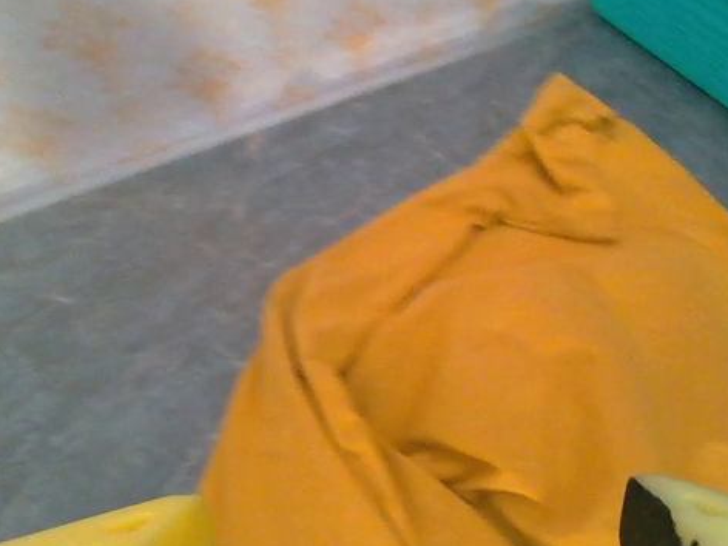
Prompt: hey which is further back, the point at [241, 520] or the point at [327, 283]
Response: The point at [327, 283].

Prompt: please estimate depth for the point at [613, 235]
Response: 0.430 meters.

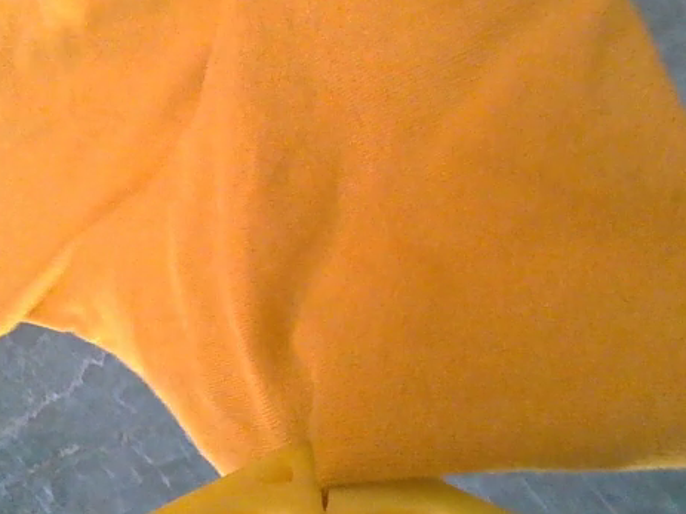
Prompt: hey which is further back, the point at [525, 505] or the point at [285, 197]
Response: The point at [525, 505].

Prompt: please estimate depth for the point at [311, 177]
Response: 0.151 meters.

